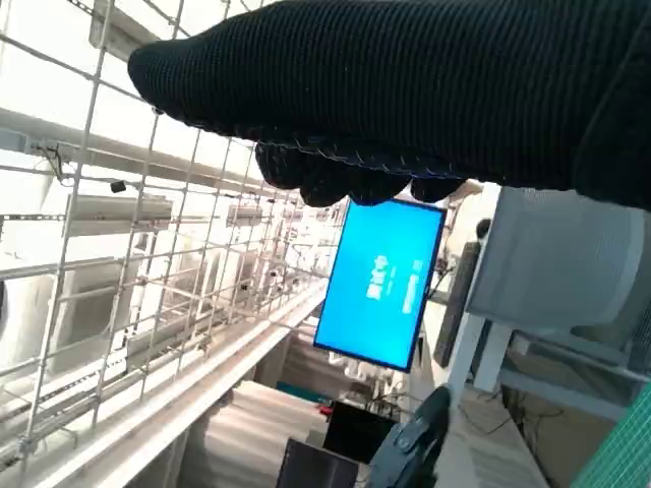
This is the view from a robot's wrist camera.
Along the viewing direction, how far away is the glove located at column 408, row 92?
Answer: 5.8 cm
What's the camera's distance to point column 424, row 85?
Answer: 5.7 cm
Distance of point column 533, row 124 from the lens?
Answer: 5.3 cm
